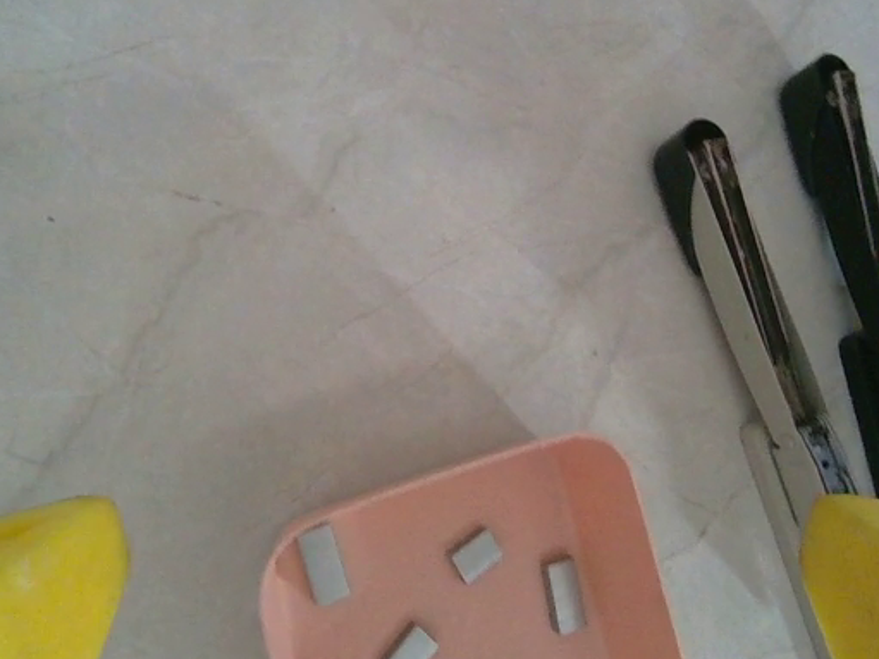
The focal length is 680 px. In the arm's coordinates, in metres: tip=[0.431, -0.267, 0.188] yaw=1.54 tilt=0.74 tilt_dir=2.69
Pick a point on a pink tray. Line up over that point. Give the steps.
Pink tray: pixel (558, 498)
Going straight down, the gripper lands at: (303, 463)
Gap right in the image ≈ 0.103 m
Gap up in the image ≈ -0.016 m
Image right, in the arm's axes = (cos(yaw), sin(yaw)) = (cos(1.54), sin(1.54)) = (0.031, 1.000)
Image up, in the arm's axes = (-sin(yaw), cos(yaw)) = (-1.000, 0.031)
Move = gap right * image right + gap up * image up = 0.103 * (0.031, 1.000) + (-0.016) * (-1.000, 0.031) = (0.019, 0.103) m
Goal = tip + move = (0.431, -0.267) + (0.019, 0.103) = (0.450, -0.164) m
Distance to move = sqrt(0.019^2 + 0.103^2) = 0.105 m
Lined up before moving (within 0.02 m)? 0.105 >= 0.02, so no
